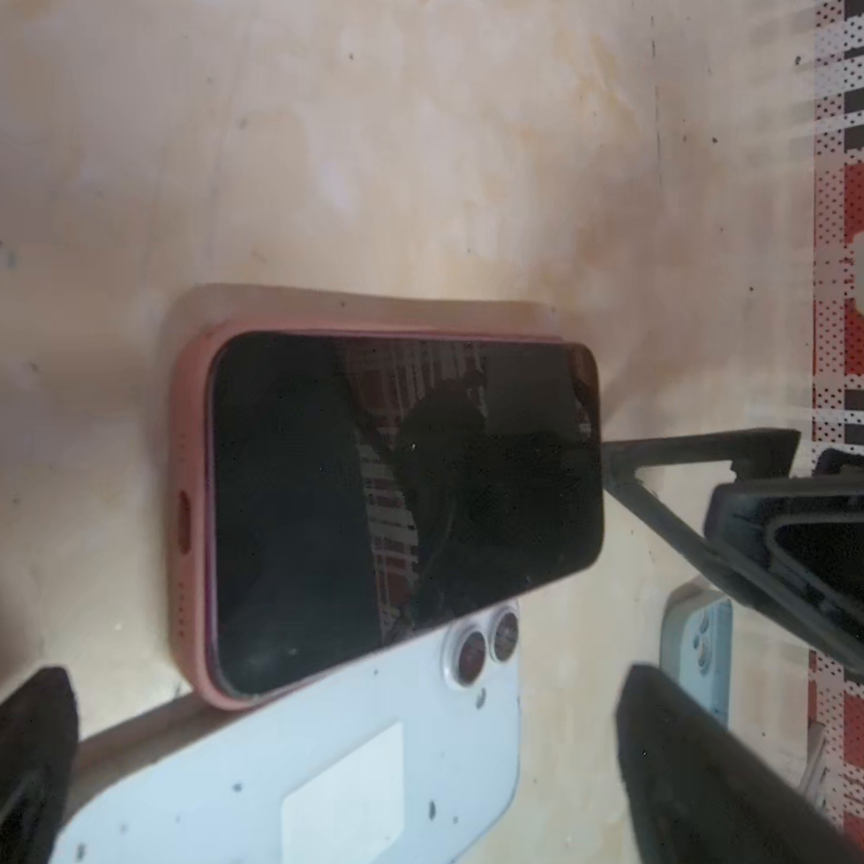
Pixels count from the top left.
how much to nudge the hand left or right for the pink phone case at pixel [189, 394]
left 1.2 in
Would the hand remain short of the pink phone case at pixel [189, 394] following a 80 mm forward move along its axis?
no
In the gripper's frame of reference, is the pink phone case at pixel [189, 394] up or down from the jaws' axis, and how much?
up 1.2 in
